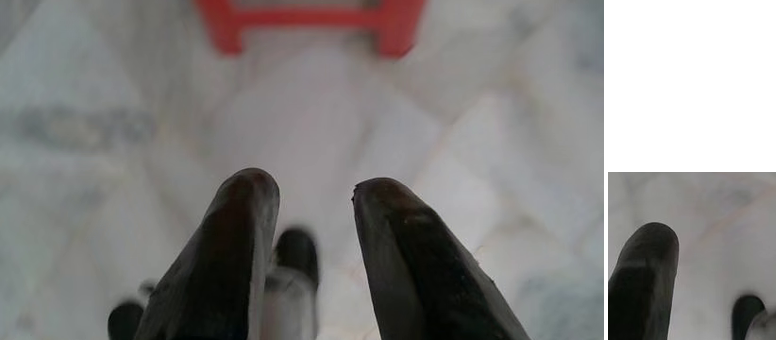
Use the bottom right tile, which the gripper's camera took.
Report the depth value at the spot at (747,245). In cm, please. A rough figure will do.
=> It's 65 cm away.
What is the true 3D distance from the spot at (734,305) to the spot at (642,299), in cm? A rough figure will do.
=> They're about 61 cm apart.
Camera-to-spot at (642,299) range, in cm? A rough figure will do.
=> About 7 cm from the camera.
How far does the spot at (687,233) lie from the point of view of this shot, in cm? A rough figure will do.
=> Depth: 66 cm.
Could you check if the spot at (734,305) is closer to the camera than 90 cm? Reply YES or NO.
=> YES
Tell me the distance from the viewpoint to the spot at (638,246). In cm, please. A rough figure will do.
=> Its depth is about 9 cm.
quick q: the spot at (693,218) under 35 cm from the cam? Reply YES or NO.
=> NO
